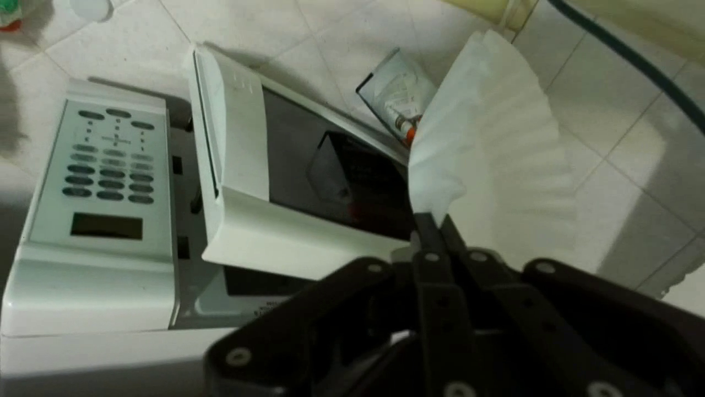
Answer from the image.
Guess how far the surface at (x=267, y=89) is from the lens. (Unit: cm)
39.9 cm
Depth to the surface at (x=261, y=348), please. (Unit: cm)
8.9 cm
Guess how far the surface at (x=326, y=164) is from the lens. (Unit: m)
0.488 m
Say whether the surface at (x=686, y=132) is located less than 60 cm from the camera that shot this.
yes
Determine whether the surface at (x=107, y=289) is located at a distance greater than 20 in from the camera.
no
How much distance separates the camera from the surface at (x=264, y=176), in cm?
25.2 cm
